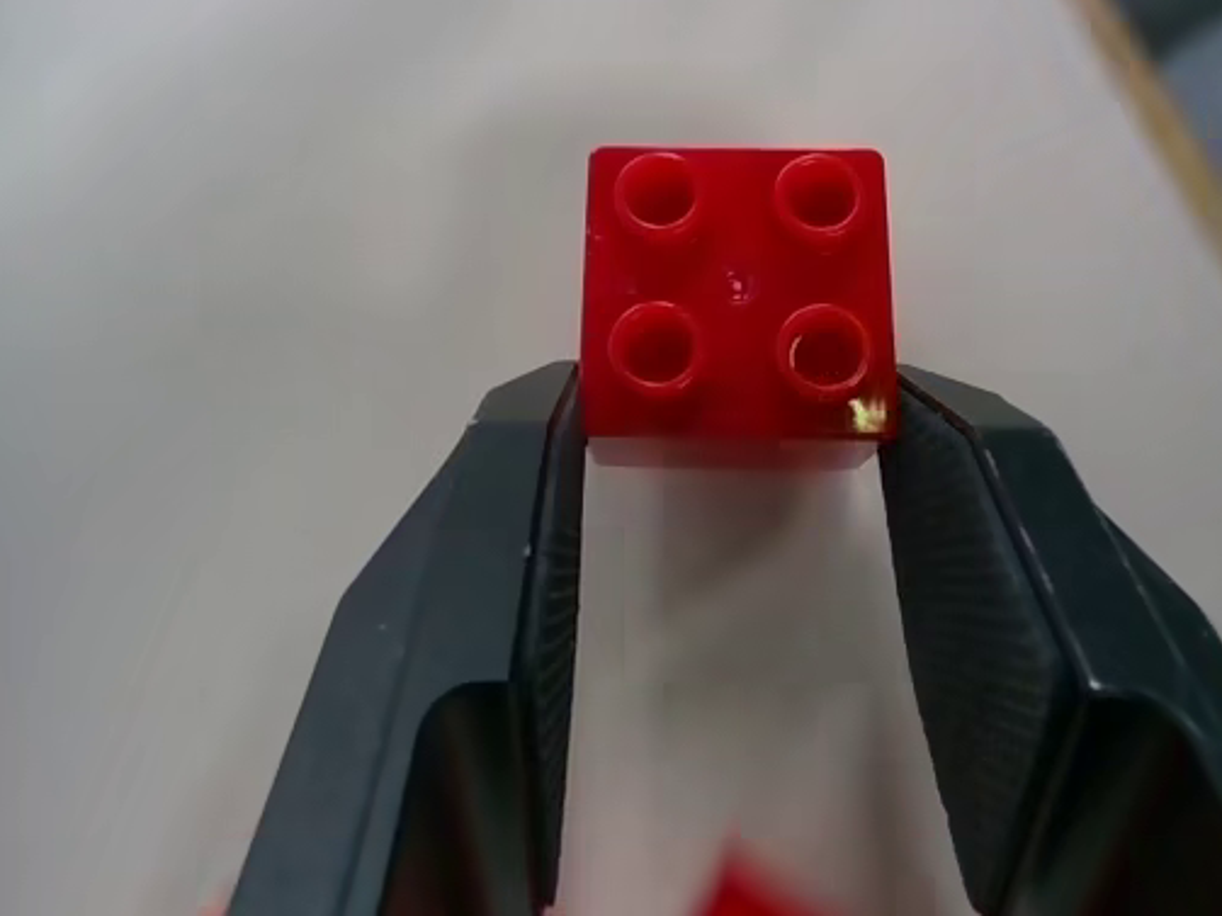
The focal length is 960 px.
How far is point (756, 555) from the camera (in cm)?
11.1
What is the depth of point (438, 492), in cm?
7.3
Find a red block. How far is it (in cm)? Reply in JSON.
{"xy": [737, 273], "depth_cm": 9.7}
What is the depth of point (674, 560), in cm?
11.2
